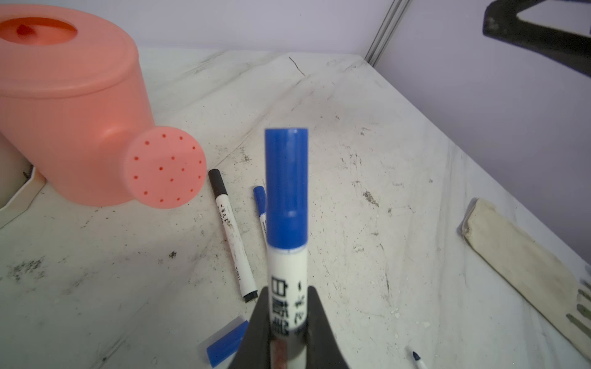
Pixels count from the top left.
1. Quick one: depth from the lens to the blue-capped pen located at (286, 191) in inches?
2.4
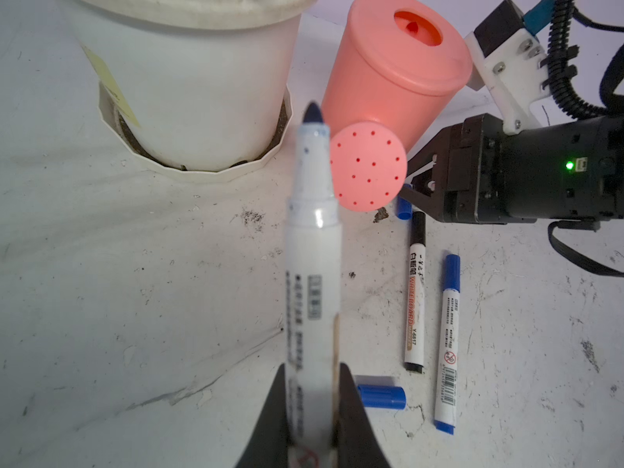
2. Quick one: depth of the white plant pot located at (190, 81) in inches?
5.7
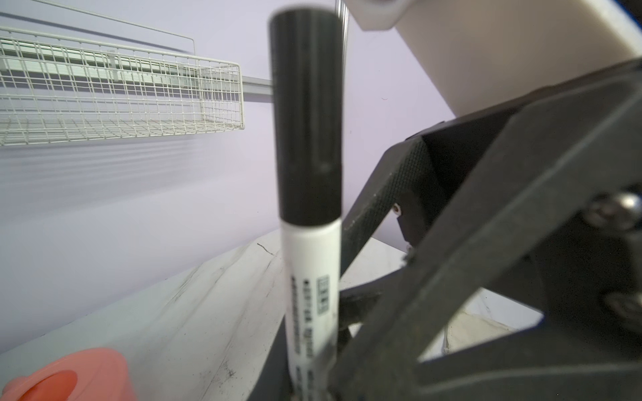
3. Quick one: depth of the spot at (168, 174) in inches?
17.3
